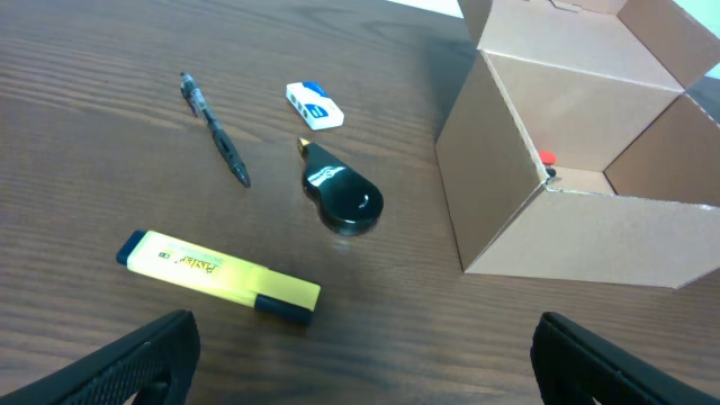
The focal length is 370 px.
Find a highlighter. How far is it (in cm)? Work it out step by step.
Position in the image: (169, 259)
Edge pixels: (123, 245), (315, 303)
Span in pixels = sqrt((315 - 123)^2 + (303 - 245)^2) = 201 px
Real span: about 11.5 cm
Distance = focal length * real span / span in pixels = 370 * 11.5 / 201 = 21.2 cm
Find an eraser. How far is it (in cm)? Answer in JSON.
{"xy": [318, 110], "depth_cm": 31.5}
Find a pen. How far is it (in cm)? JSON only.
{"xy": [194, 97], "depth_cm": 30.3}
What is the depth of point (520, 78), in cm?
28.8
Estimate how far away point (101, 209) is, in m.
0.231
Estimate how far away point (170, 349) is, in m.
0.086
